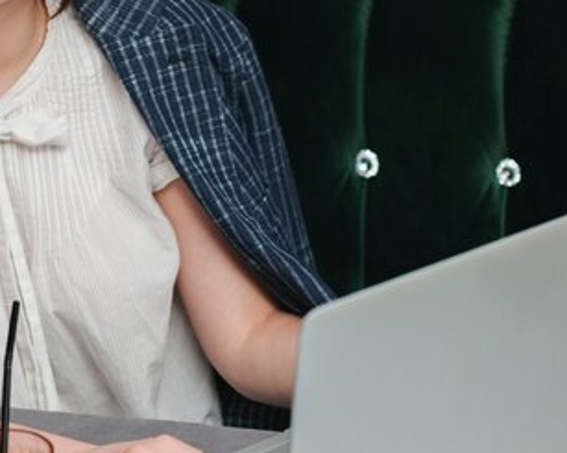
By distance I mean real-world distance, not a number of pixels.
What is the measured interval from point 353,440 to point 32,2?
2.74 feet

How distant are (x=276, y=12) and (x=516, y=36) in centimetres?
27

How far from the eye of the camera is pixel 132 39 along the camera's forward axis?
146cm

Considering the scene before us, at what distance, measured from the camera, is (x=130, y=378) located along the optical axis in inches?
58.7

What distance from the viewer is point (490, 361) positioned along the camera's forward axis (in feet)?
2.68

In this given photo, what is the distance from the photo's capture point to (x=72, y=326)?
1478mm

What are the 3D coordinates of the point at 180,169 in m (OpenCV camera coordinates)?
(-0.10, -0.06, 1.42)

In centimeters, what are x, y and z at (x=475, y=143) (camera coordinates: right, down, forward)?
(20, -9, 153)

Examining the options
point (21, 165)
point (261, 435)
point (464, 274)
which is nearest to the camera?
point (464, 274)

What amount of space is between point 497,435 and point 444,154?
2.39ft

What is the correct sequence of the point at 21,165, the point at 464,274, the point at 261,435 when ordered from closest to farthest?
the point at 464,274 → the point at 261,435 → the point at 21,165

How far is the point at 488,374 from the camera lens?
0.82 m

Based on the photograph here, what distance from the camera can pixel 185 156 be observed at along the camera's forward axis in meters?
1.43

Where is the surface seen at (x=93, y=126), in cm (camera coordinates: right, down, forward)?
(-19, -10, 146)

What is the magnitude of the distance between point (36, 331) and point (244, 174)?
0.26 m

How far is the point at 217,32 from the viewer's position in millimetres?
1514

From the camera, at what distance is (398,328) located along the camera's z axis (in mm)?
758

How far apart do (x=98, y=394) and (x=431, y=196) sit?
41 cm

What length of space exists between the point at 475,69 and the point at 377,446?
0.80m

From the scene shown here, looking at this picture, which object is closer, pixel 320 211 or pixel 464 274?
pixel 464 274

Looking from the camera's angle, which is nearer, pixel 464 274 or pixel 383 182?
pixel 464 274

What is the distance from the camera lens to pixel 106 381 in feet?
4.96
